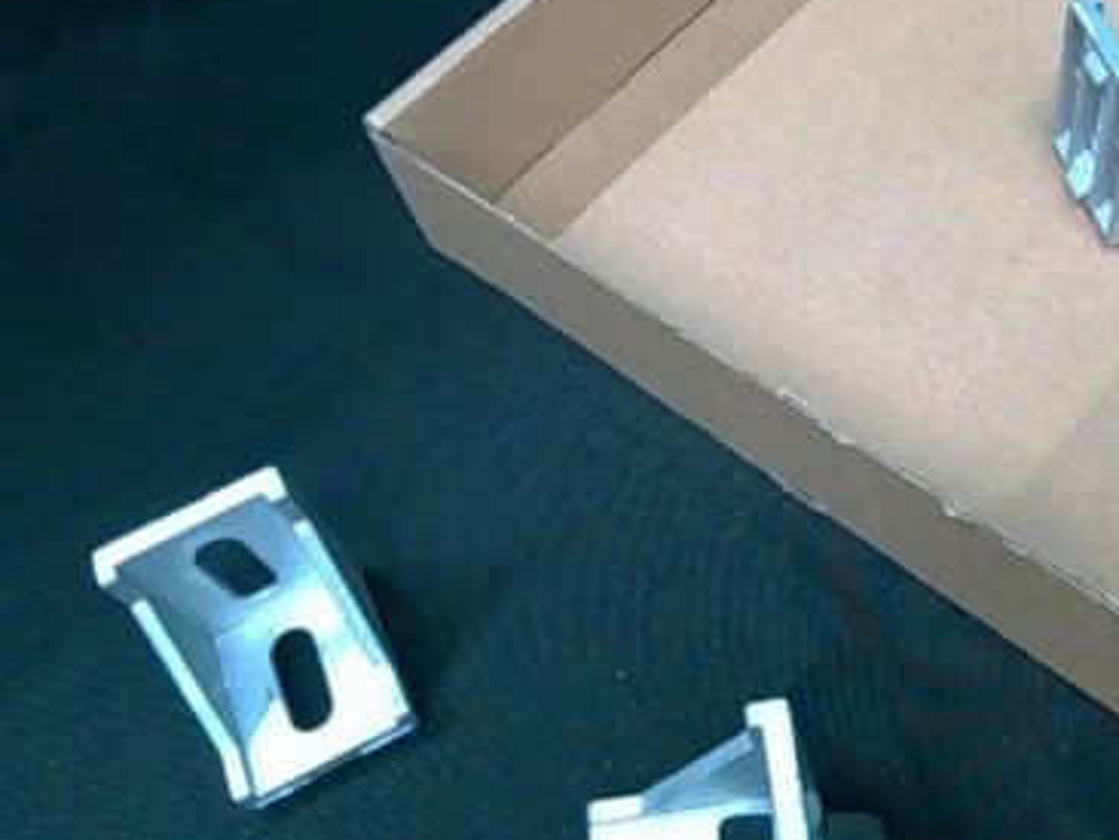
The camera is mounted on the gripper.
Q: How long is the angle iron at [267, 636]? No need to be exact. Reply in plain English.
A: Estimated 5 cm.
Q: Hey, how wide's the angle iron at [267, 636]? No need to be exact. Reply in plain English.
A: About 4 cm, judging by the image.
